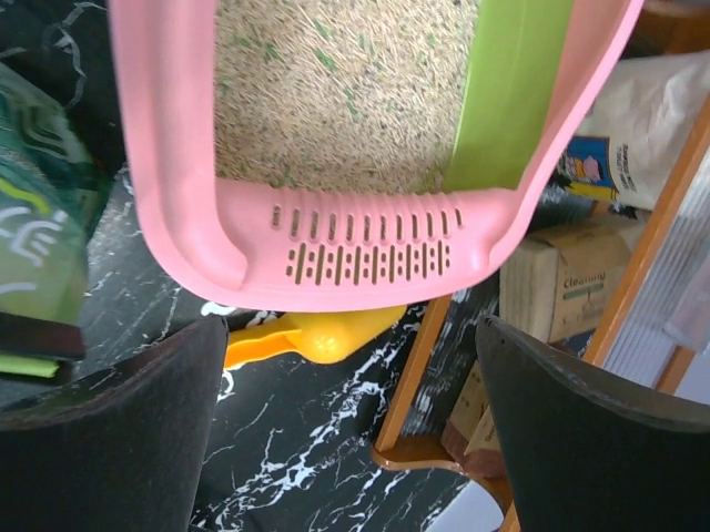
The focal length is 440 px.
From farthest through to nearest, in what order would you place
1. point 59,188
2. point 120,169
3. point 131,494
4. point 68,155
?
point 120,169, point 68,155, point 59,188, point 131,494

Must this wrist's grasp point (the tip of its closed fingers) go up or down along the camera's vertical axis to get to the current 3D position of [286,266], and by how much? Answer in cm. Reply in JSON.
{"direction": "up", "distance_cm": 2.2}

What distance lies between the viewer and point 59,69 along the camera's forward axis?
0.829ft

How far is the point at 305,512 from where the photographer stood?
0.469 metres

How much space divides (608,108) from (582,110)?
0.296 ft

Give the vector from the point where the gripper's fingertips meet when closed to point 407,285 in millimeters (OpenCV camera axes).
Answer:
(35, -9, 148)

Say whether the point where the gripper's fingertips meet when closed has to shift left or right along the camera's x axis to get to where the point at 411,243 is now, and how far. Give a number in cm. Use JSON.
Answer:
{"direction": "right", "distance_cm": 3.6}

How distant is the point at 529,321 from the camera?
415mm

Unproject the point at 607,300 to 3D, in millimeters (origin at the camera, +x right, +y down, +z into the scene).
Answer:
(248, 31, 431)

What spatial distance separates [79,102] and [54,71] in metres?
0.019

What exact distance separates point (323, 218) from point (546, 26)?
0.696 ft

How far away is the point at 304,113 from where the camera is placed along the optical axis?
302mm

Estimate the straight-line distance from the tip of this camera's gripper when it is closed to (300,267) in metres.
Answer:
0.118

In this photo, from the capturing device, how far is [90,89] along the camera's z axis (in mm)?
262

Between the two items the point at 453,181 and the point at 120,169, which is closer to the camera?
the point at 120,169

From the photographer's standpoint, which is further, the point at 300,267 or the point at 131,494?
the point at 300,267

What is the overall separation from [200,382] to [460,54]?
1.098 ft

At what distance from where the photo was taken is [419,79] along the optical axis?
0.332m

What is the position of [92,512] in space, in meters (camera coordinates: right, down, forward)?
(-0.046, 0.041, 0.073)

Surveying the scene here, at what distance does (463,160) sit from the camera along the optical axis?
372 mm

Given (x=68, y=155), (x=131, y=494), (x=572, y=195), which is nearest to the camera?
(x=131, y=494)

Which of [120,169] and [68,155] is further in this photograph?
[120,169]

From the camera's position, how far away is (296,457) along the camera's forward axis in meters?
0.435

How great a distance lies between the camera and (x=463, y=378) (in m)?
0.485

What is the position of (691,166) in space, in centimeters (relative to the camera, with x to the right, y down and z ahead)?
(22.1, -6.9, 28.5)

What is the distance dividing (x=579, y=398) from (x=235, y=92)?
274 millimetres

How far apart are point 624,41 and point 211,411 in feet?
0.948
